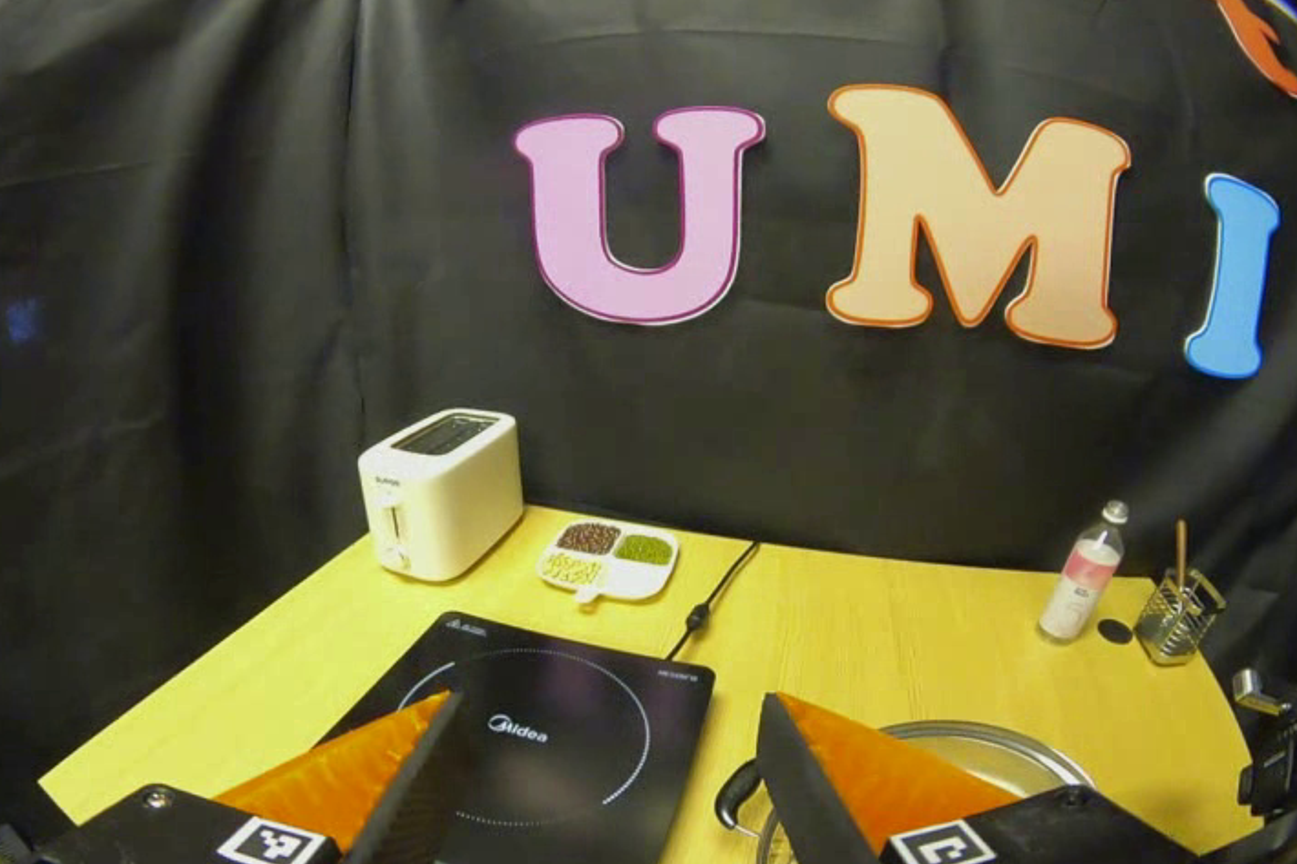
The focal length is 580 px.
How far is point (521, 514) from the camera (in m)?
0.76
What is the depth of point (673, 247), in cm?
59.6
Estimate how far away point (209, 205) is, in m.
0.54
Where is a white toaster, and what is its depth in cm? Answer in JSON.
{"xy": [441, 472], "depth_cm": 58.3}
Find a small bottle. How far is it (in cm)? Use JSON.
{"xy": [1098, 548], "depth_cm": 43.6}
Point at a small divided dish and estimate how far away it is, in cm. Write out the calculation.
Pixel: (611, 558)
Opposite edges: (537, 561), (674, 561)
Span in pixels = 674 - 537 = 137 px
Actual span ≈ 15.9 cm
Distance = focal length * actual span / span in pixels = 580 * 15.9 / 137 = 67.3 cm
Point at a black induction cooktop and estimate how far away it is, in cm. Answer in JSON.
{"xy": [587, 713], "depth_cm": 39.5}
